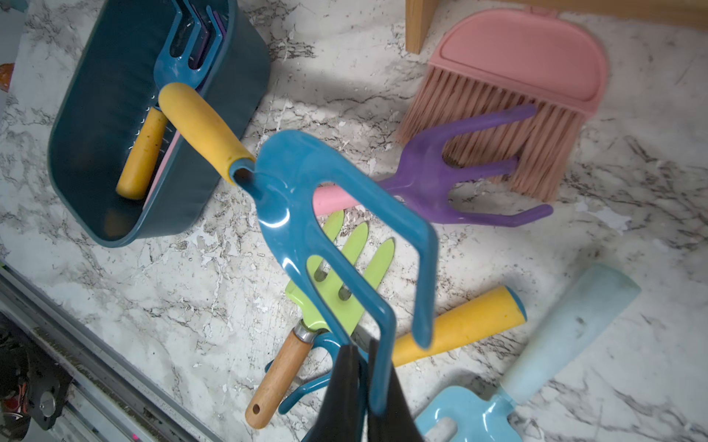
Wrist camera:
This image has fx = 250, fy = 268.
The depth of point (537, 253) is 18 centimeters.
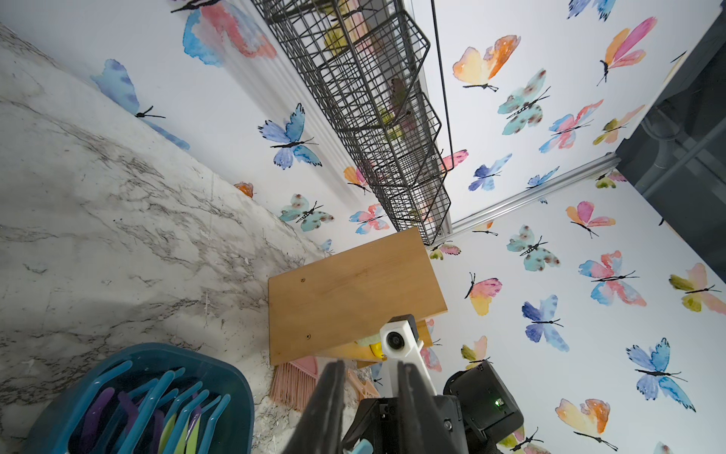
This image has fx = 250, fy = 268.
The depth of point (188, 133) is 42 centimeters.
